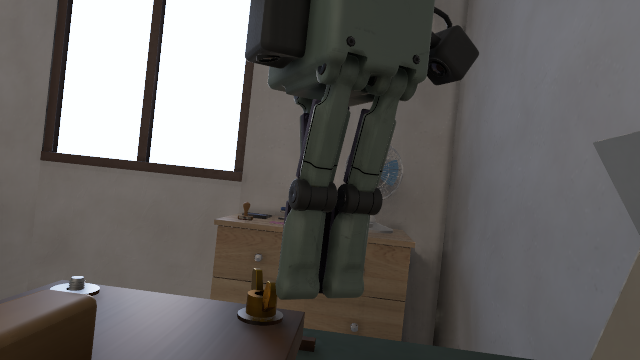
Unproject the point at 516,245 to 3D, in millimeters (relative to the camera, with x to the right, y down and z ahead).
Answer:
(533, 178, 1139)

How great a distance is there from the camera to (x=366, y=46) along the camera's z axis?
0.177 m

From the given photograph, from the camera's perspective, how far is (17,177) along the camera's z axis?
224.8 centimetres

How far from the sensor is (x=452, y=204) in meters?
1.939

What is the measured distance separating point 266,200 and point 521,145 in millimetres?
1280

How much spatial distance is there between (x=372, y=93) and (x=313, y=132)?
3.3 centimetres

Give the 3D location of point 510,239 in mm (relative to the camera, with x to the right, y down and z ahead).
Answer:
(538, 168, 1186)

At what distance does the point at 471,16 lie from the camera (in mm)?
1954

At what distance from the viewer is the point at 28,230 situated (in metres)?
2.239

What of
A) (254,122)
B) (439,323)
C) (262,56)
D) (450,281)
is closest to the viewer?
(262,56)

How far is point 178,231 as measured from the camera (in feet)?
7.104

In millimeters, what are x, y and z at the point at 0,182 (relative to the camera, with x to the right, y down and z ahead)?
(-1717, 13, 2256)

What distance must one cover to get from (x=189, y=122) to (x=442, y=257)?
146.3cm

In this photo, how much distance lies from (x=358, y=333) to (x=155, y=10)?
74.20 inches

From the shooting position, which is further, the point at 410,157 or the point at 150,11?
the point at 150,11

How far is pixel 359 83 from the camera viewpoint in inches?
7.27

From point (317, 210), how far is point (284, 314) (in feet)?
0.227

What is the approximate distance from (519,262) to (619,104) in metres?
0.506

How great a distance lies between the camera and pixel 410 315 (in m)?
2.057

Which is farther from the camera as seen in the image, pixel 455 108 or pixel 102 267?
pixel 102 267

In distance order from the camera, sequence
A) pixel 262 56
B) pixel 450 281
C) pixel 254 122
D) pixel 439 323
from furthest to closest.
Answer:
pixel 254 122, pixel 439 323, pixel 450 281, pixel 262 56

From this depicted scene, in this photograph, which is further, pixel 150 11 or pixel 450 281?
pixel 150 11

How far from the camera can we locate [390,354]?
0.480 metres
